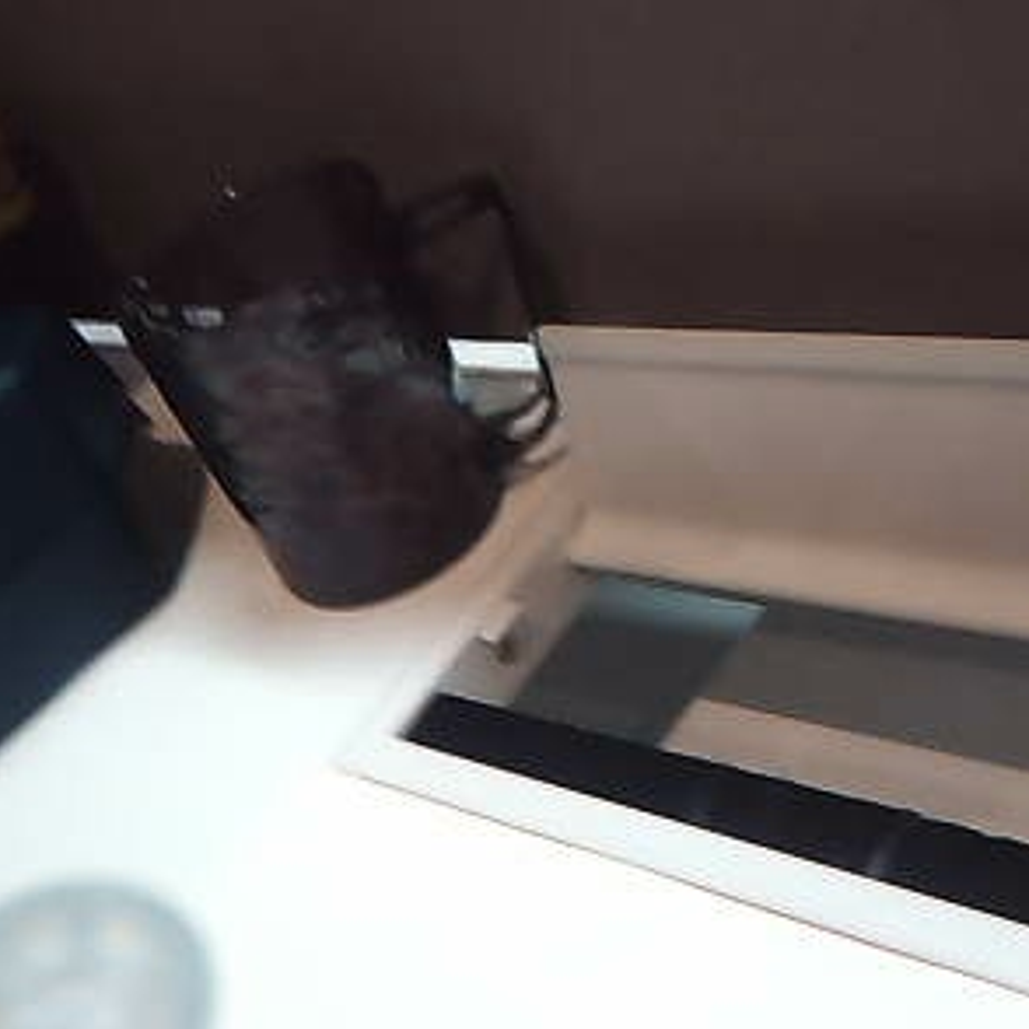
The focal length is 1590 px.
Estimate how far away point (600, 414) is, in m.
0.41
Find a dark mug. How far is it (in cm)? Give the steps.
Pixel: (285, 330)
Opposite edges: (263, 187), (482, 525)
Size in pixels = sqrt((482 - 263)^2 + (525 - 187)^2) = 403 px
Actual size ≈ 10.9 cm
Depth = focal length * actual size / size in pixels = 1590 * 10.9 / 403 = 43.0 cm
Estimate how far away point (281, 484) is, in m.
0.44
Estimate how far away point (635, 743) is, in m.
0.37
